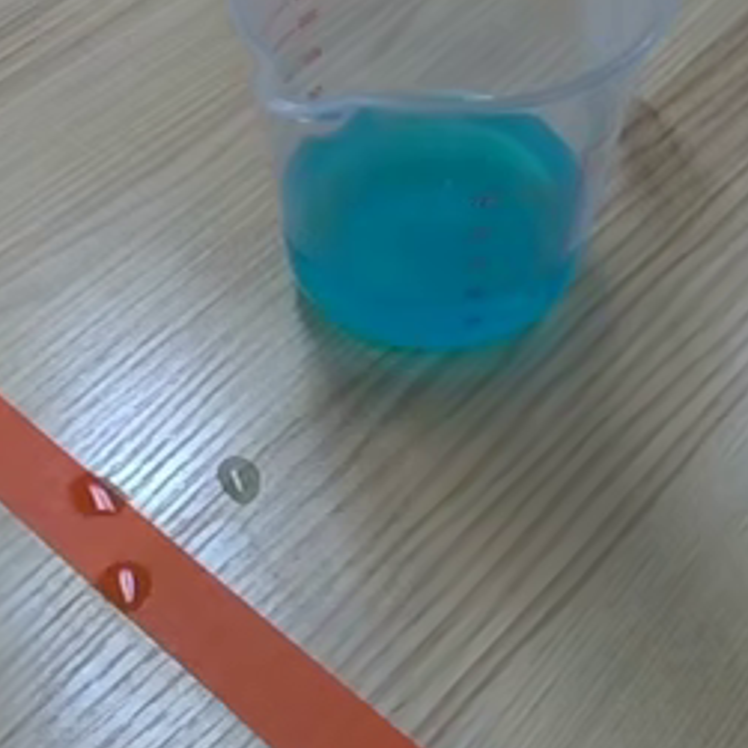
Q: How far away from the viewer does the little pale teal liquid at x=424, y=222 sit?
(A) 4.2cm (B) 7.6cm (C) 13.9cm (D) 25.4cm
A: D
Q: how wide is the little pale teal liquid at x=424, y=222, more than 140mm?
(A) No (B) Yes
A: A
